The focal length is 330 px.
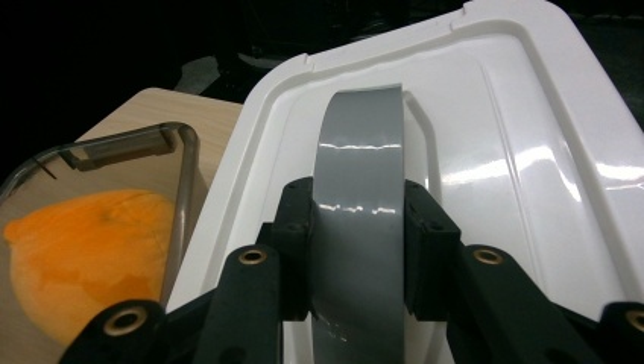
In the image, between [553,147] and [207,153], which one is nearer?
[553,147]

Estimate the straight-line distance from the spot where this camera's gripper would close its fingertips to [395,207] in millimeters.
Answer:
27

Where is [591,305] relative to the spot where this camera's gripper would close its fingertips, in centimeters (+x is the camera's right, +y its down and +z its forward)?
(6.6, 2.8, -2.1)

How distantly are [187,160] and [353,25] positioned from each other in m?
1.903

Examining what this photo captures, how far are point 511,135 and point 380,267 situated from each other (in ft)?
0.326

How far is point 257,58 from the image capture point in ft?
6.240

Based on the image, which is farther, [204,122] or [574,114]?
[204,122]

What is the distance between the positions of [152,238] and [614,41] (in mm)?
2190

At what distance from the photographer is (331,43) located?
174.5 cm

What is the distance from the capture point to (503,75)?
16.8 cm

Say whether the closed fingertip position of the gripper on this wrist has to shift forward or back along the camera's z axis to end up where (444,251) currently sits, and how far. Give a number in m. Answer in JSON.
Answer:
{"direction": "back", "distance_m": 0.037}

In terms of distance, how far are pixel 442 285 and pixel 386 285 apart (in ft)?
0.046

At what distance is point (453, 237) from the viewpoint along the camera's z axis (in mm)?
75

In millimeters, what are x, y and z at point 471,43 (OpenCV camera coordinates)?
(86, -79, 188)

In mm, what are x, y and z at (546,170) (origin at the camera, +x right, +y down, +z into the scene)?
(84, -4, 123)

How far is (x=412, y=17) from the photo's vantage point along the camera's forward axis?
64.80 inches

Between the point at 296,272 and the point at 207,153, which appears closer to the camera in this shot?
the point at 296,272

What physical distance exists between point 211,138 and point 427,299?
1.495 ft

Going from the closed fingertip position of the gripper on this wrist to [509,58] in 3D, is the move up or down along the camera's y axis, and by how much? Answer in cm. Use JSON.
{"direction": "up", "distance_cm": 7.1}

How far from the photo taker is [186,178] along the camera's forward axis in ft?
0.807

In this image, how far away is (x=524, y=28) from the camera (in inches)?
6.68

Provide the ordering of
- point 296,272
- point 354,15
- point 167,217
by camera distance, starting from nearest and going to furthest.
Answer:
1. point 296,272
2. point 167,217
3. point 354,15

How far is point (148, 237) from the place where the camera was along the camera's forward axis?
0.819 ft

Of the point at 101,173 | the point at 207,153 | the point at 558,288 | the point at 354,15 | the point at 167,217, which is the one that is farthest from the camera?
the point at 354,15

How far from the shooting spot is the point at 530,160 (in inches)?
5.09

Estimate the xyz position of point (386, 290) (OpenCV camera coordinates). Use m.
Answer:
(0.017, 0.028, 0.084)

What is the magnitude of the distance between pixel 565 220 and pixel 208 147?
44.2cm
